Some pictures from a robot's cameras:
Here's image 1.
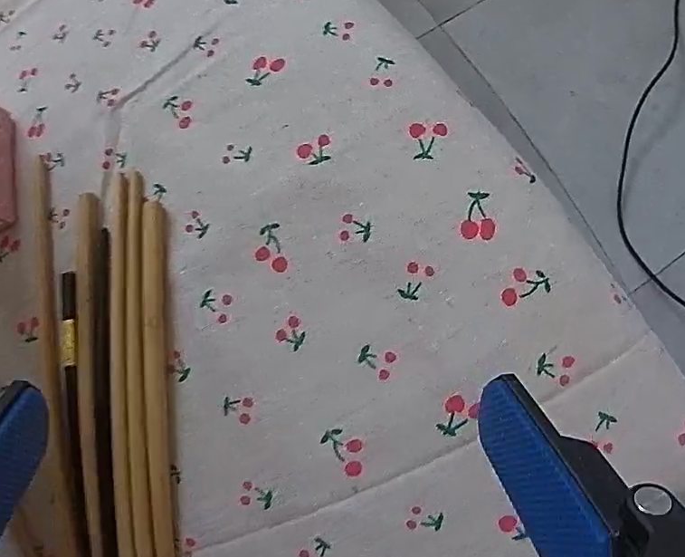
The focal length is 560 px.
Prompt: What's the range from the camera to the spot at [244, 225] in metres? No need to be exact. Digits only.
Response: 0.21

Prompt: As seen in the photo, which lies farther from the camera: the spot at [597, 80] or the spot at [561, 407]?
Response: spot at [597, 80]

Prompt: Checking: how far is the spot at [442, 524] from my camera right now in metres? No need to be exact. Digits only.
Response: 0.18

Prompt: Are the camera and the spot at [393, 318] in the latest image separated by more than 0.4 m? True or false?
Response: false

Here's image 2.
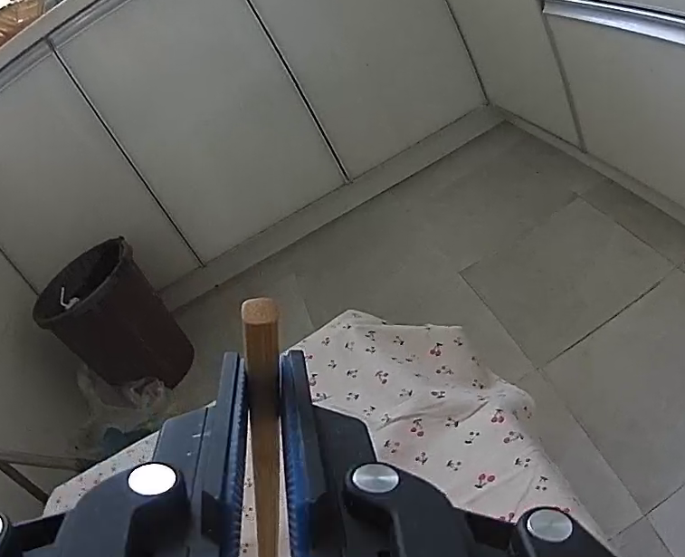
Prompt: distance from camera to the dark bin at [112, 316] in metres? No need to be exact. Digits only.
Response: 1.02

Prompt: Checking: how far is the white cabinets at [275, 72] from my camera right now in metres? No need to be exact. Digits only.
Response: 1.14

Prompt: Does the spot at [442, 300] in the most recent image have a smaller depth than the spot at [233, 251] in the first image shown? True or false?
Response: false

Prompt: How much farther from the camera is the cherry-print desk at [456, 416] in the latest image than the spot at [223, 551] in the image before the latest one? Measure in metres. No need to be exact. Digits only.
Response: 0.31

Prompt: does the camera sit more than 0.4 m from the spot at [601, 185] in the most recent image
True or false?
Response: true

